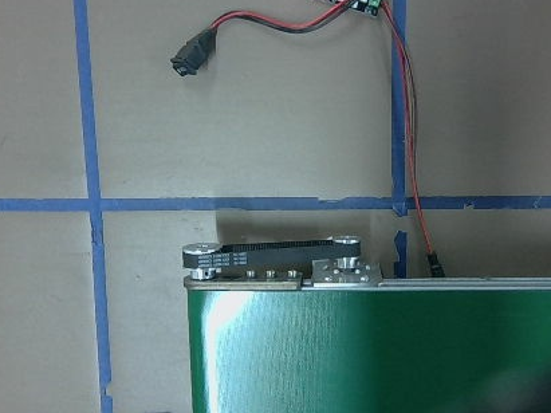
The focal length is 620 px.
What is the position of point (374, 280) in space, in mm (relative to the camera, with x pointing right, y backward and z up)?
(68, -425, -51)

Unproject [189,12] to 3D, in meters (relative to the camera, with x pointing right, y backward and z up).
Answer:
(-0.064, -0.472, 0.146)

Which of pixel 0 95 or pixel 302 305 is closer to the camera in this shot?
pixel 302 305

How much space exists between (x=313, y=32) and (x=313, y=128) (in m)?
0.071

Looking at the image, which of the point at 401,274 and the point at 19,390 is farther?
the point at 19,390

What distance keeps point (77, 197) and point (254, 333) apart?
0.187m

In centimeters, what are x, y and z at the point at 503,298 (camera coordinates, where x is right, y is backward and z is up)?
(15.1, -40.6, -6.1)

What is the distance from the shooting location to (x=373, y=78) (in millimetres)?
464

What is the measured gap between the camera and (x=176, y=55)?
460mm

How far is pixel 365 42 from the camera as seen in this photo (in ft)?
1.512

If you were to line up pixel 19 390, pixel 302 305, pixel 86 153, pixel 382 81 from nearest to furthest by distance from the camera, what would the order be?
pixel 302 305 < pixel 382 81 < pixel 86 153 < pixel 19 390

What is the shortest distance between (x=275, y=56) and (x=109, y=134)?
144 millimetres

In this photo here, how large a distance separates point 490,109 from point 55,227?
1.156 ft

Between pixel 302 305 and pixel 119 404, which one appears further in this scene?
pixel 119 404

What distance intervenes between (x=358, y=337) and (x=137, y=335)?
7.66 inches

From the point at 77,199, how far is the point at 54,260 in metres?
0.055

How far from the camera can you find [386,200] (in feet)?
1.565

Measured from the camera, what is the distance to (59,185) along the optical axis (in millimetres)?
504

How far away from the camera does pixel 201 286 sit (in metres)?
0.426

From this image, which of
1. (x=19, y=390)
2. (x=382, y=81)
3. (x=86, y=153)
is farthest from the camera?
(x=19, y=390)

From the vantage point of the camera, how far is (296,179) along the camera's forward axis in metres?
0.482

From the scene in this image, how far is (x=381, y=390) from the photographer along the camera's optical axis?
1.392 feet

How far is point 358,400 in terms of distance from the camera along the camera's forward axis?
0.427 metres
